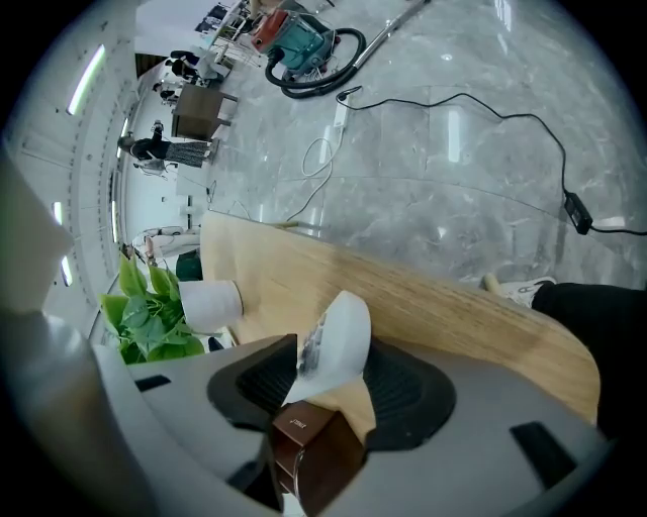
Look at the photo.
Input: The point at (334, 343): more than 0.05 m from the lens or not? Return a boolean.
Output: True
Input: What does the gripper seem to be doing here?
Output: It seems to be handling a white object just above a brown item at the wooden table.
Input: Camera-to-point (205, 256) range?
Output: 0.44 m or so.
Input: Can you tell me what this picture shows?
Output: It is a sideways wide-angle view from a gripper over a wooden table, with a potted plant, a shiny tiled floor, cables and people in the background.
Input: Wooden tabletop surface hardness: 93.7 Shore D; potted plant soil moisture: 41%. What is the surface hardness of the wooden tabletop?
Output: The wooden tabletop's surface hardness is 93.7 Shore D.
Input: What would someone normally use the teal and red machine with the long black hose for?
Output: It looks like a vacuum cleaner, which is normally used for cleaning floors.
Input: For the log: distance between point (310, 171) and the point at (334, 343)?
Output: Roughly 0.79 m in a straight line.
